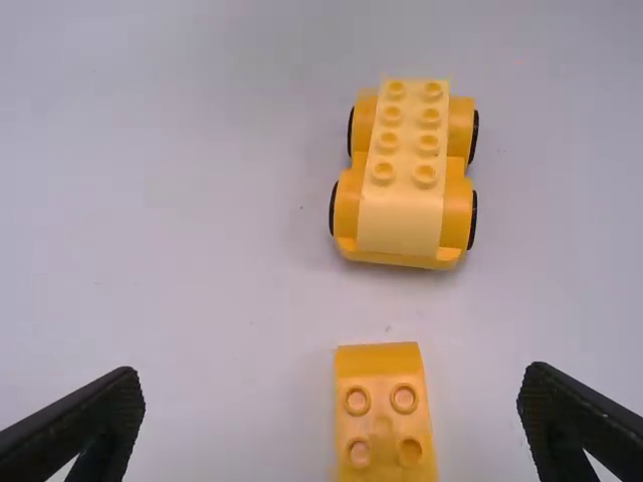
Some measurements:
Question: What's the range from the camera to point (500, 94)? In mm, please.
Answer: 226 millimeters.

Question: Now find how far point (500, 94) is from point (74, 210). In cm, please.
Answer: 25.7 centimeters.

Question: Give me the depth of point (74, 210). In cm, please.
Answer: 22.6 centimeters.

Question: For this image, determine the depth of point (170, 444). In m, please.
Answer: 0.158 meters.

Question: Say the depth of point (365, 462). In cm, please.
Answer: 12.7 centimeters.

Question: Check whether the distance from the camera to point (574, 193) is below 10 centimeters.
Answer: No.

